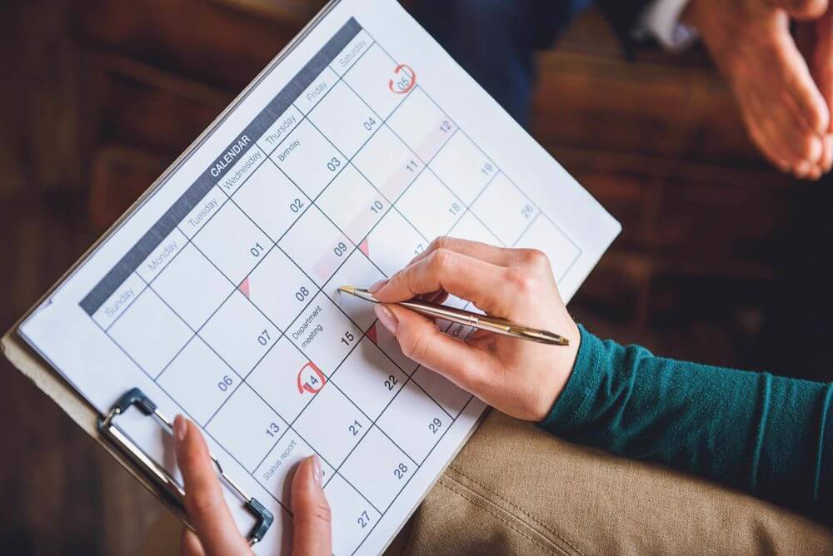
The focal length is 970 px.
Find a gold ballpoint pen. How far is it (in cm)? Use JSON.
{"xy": [466, 319], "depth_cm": 55.8}
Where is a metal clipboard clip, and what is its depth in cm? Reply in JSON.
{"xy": [163, 473], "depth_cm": 55.3}
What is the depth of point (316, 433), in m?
0.58
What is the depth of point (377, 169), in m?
0.61
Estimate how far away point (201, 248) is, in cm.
57.2
